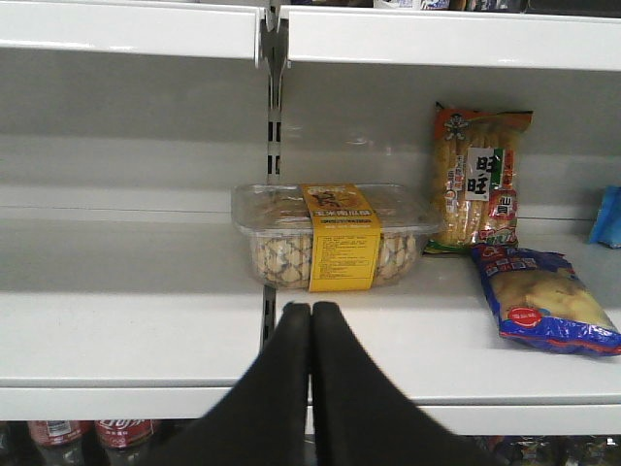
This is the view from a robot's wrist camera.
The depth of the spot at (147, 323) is 48.3 centimeters.
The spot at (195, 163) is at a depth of 68.6 centimeters.
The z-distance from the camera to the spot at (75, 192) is 69.7 centimeters.
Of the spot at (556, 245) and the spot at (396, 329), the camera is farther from the spot at (556, 245).
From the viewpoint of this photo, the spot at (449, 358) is 45.1 centimeters away.
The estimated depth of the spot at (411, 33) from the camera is 28.1 centimeters.
